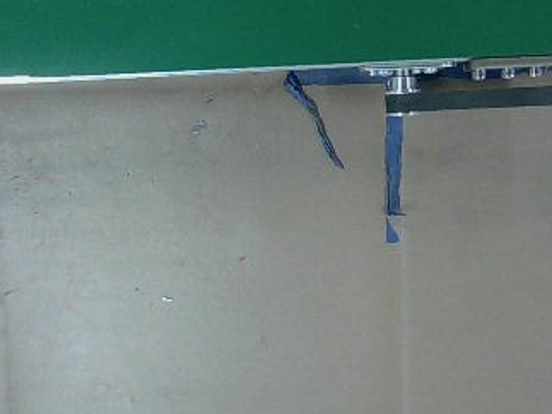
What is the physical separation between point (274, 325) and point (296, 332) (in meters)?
0.014

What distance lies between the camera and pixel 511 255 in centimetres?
47.7

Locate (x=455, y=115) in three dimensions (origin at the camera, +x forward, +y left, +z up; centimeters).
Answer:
(46.8, -10.7, 5.5)

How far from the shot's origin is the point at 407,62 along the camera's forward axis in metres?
0.397

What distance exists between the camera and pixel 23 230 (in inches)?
19.57

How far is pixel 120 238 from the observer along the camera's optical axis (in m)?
0.493

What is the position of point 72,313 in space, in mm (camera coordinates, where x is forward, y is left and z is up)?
(502, 125, -66)

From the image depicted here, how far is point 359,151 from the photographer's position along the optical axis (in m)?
0.475

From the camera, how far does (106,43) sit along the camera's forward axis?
40.8 centimetres

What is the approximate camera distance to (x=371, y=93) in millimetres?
470

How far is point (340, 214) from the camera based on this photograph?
481 millimetres

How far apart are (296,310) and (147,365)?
0.325ft

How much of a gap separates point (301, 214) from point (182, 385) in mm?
131

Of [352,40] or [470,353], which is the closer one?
[352,40]

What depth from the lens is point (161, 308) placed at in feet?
1.632

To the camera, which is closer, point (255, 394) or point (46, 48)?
point (46, 48)

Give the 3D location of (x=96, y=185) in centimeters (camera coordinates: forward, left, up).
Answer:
(49.0, 10.9, 1.3)

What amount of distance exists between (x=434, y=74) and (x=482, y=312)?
6.15 inches

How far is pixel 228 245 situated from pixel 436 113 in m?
0.149

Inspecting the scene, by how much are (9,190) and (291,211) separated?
17.3cm
